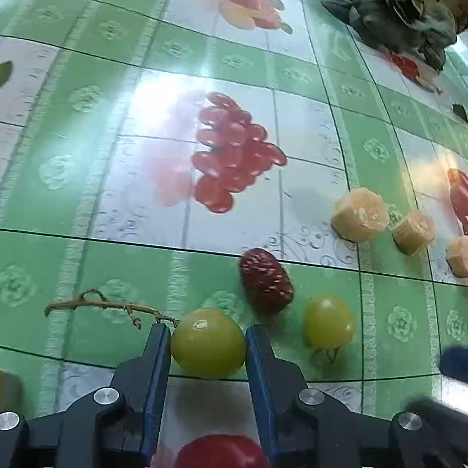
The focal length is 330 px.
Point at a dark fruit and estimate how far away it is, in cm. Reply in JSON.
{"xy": [268, 287], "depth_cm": 13.9}
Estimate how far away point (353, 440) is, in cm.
6.1
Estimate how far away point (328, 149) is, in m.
0.202
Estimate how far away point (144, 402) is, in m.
0.078
